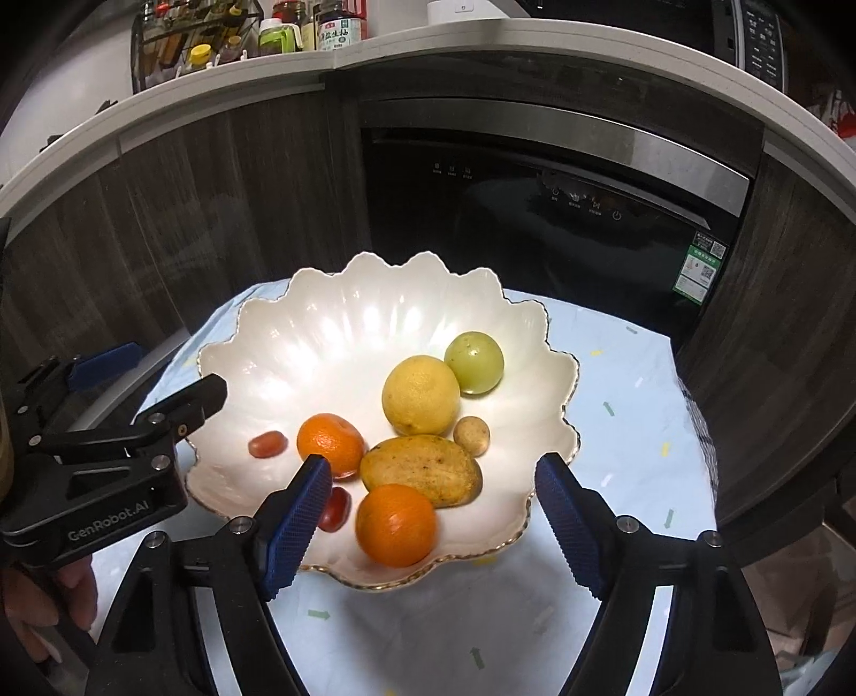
To place the white scalloped bowl @ (331, 342) at the mango, would a person move it down or up in the picture?
A: down B: up
A
which way does the small tan fruit @ (472, 435) need to move to get to the white scalloped bowl @ (331, 342)? left or right?
A: left B: right
A
Is the lemon thinner than 0.02 m in width?
A: No B: Yes
A
Does moving the mango to where the white scalloped bowl @ (331, 342) is mean moving it farther from the camera or closer to the camera?
A: farther B: closer
A
Using the green fruit @ (473, 362) as the origin, is the mango up or down along the image's vertical axis?
A: down B: up
A
Which 3D move takes the small tan fruit @ (472, 435) to the mango @ (419, 470), stated as camera left/right, up/down and forward/back distances?
A: left: 0.03 m, down: 0.02 m, back: 0.03 m B: right: 0.03 m, down: 0.02 m, back: 0.03 m
A
Where the white scalloped bowl @ (331, 342) is the reference, is the green fruit @ (473, 362) right or left of it in the photo?
A: right B: left
A
